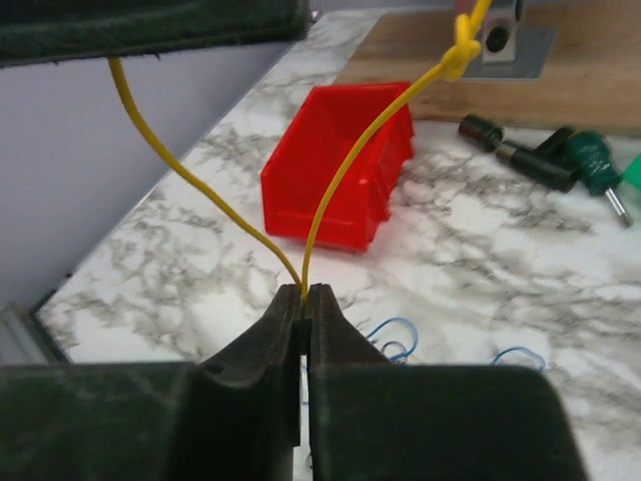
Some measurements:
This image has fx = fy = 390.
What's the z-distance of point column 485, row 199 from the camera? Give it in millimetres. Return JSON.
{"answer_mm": 386}
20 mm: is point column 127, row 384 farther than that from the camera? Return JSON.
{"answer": true}
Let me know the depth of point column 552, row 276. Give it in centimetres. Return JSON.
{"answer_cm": 32.3}
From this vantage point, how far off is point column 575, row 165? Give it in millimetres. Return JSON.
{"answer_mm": 349}
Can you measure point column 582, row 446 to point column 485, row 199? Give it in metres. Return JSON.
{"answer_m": 0.220}
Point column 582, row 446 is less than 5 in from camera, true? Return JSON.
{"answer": false}
